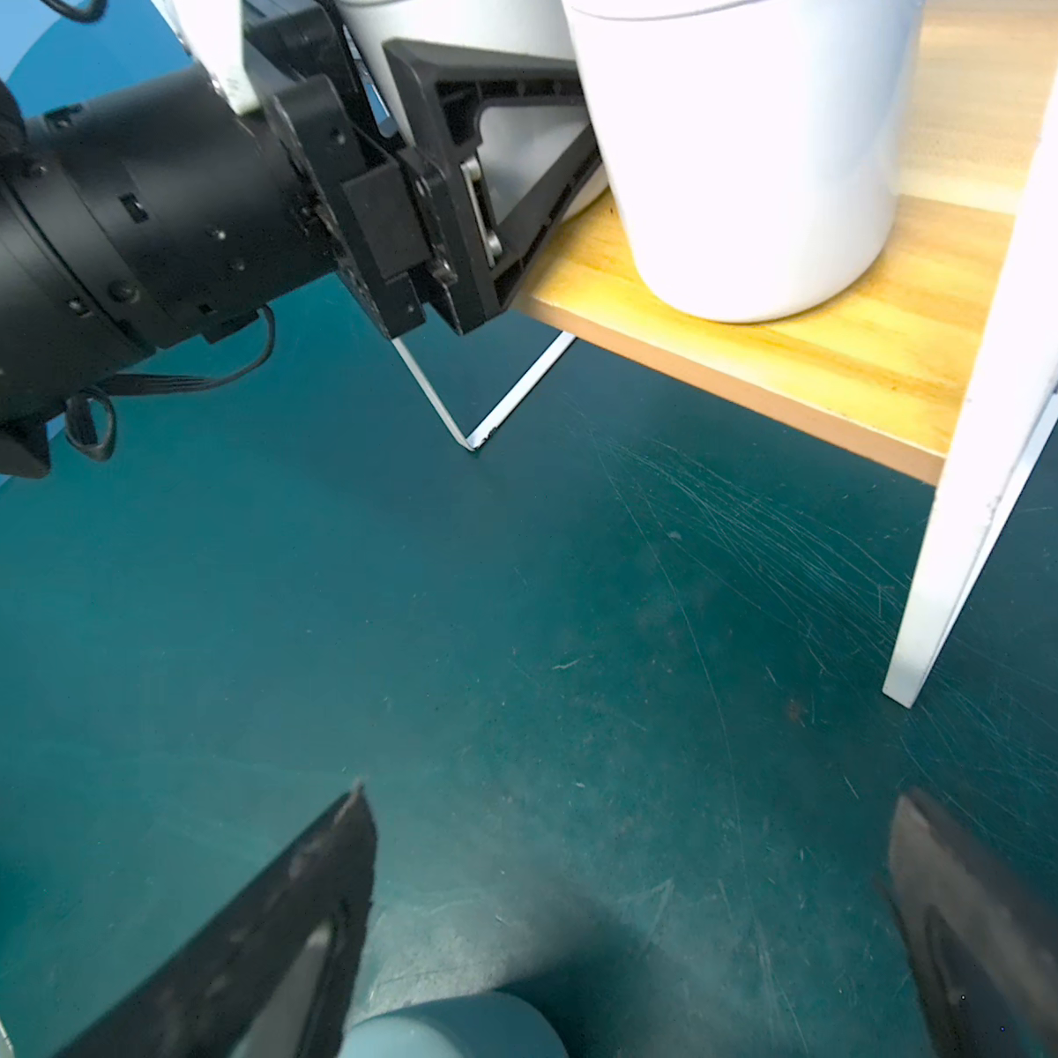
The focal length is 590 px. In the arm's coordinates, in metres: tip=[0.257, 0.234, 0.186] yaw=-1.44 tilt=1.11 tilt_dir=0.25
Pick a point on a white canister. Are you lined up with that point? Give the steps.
White canister: at (746, 100)
Spot straight below the gripper: (726, 924)
Offset right in the image: about 0.038 m
Offset up in the image: about 0.117 m
Image right, in the arm's axes = (cos(yaw), sin(yaw)) = (cos(-1.44), sin(-1.44)) = (0.130, -0.991)
Image up, in the arm's axes = (-sin(yaw), cos(yaw)) = (0.991, 0.130)
Move = offset right * image right + offset up * image up = 0.038 * (0.130, -0.991) + 0.117 * (0.991, 0.130) = (0.121, -0.022) m
Goal = tip + move = (0.257, 0.234) + (0.121, -0.022) = (0.378, 0.212) m
Distance to move = sqrt(0.121^2 + (-0.022)^2) = 0.123 m
Lined up (within 0.02 m)? 0.123 >= 0.02, so no
